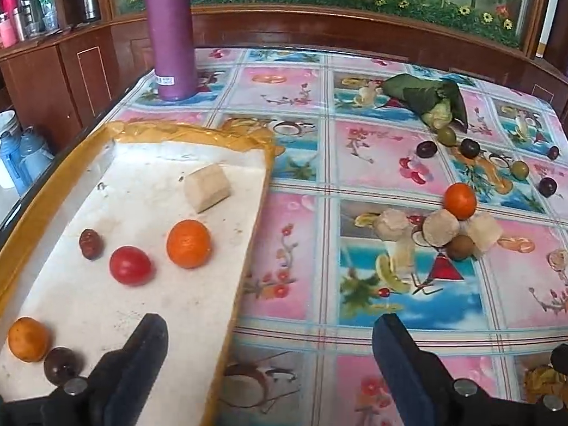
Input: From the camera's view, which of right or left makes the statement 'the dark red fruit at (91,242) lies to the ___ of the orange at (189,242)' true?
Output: Left
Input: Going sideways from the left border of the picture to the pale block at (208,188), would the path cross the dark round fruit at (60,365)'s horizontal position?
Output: Yes
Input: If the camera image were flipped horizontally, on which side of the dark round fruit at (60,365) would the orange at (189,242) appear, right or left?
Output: Left
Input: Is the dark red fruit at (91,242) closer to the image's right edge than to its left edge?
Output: No
